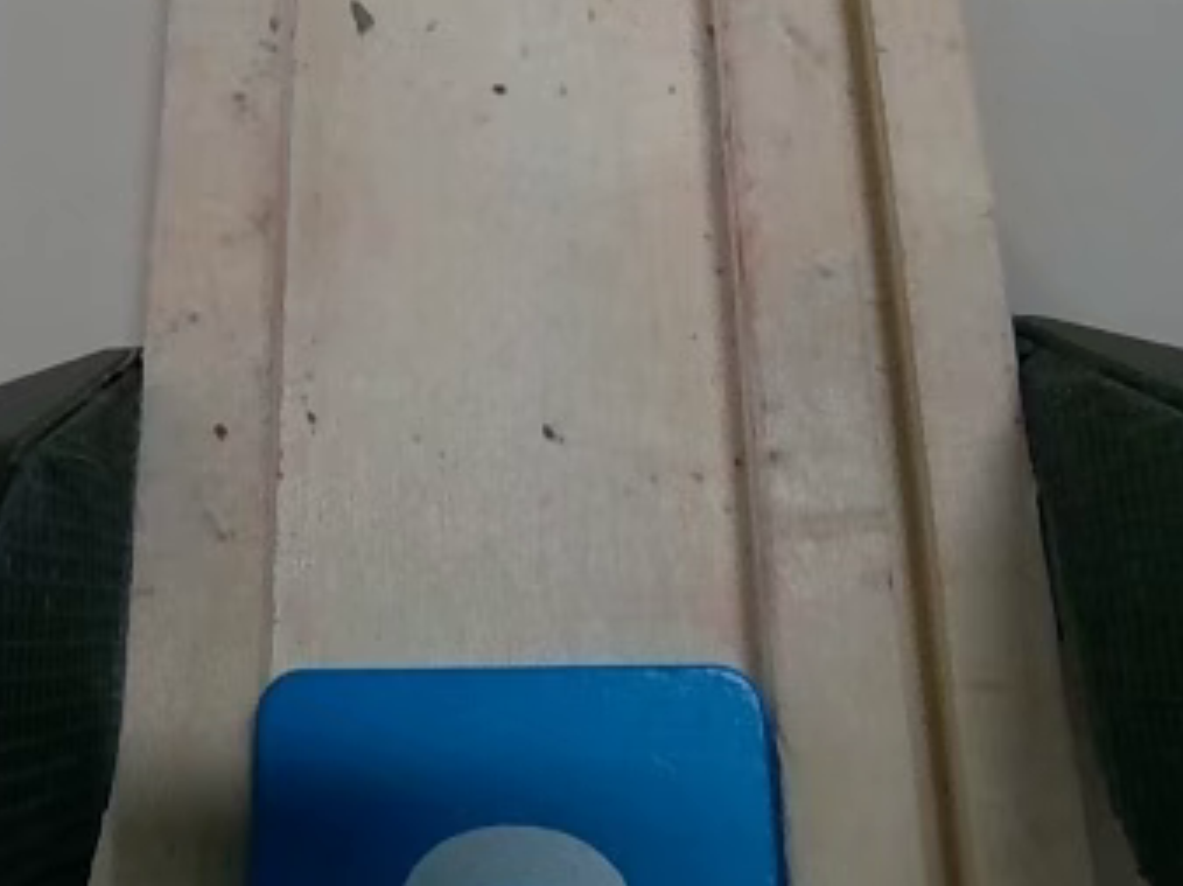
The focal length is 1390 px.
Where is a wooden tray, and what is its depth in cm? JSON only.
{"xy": [582, 320], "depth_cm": 10.2}
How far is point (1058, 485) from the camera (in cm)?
9.2
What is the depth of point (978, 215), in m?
0.10
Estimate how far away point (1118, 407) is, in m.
0.09
